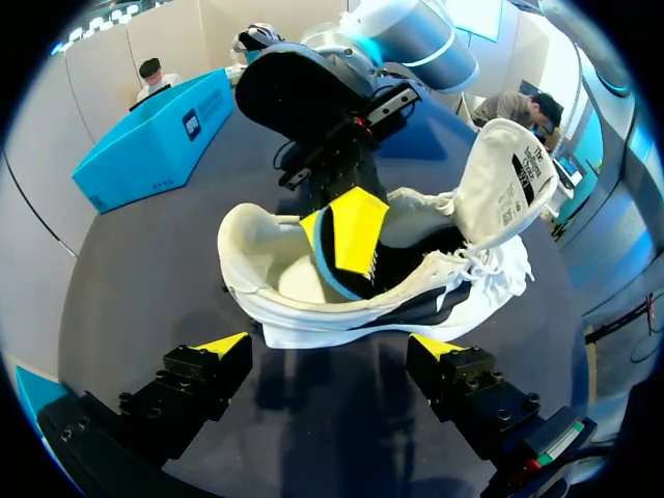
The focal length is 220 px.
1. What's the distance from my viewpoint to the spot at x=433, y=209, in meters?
About 0.135m
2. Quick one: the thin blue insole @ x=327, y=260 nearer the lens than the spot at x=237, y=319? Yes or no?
Yes
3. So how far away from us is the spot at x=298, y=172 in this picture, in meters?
About 0.168m
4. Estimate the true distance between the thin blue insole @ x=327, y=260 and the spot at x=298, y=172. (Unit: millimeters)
About 89mm
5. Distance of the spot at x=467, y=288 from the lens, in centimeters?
About 13.9cm
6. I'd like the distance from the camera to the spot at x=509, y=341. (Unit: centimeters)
About 16.8cm
